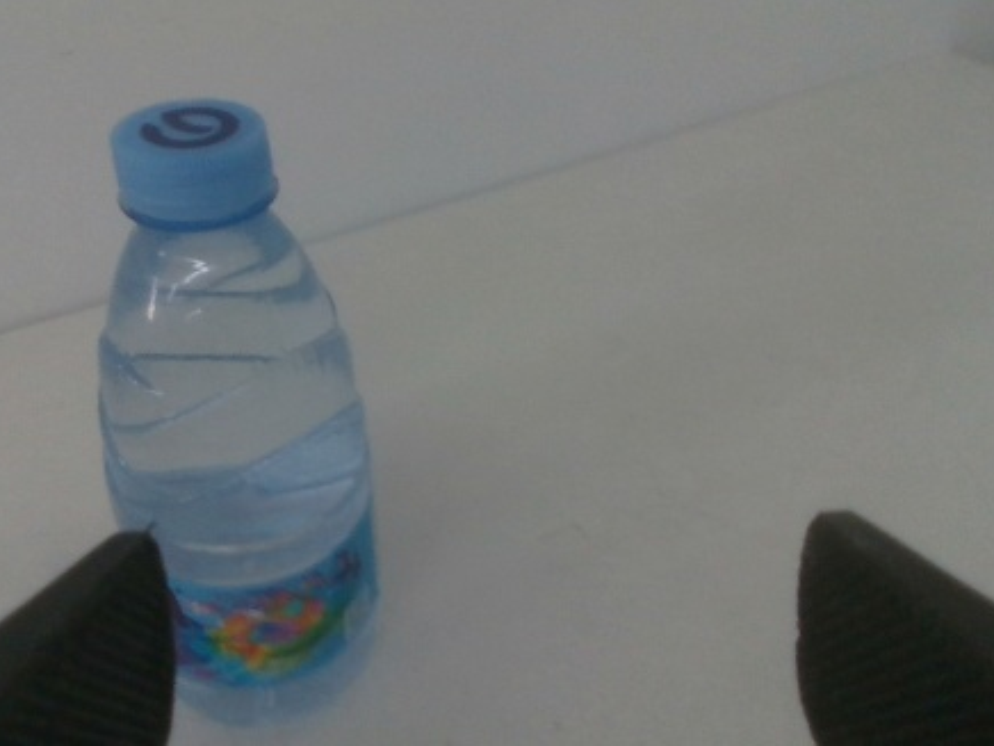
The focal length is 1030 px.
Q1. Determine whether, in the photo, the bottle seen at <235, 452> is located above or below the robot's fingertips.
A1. Above.

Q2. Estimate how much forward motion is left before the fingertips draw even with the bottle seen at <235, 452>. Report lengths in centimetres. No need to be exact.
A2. About 11 cm.

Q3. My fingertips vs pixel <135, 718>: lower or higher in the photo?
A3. Higher.

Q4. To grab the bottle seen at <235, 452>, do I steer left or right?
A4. Left.

